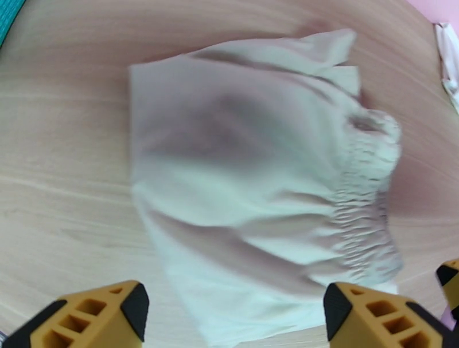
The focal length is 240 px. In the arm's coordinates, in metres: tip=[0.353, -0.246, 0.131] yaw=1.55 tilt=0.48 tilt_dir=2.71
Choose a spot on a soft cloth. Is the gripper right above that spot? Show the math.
Soft cloth: pixel (263, 166)
Spot straight below the gripper: (211, 240)
Error right in the picture ≈ 0.037 m
Error up in the picture ≈ 0.054 m
Picture right, in the arm's axes = (cos(yaw), sin(yaw)) = (cos(1.55), sin(1.55)) = (0.021, 1.000)
Picture up, in the arm's axes = (-sin(yaw), cos(yaw)) = (-1.000, 0.021)
Move = error right × picture right + error up × picture up = 0.037 × (0.021, 1.000) + 0.054 × (-1.000, 0.021) = (-0.053, 0.038) m
Goal = tip + move = (0.353, -0.246) + (-0.053, 0.038) = (0.300, -0.208) m
Distance to move = √((-0.053)² + 0.038²) = 0.065 m
Lined up (within 0.02 m)? 0.065 ≥ 0.02, so no
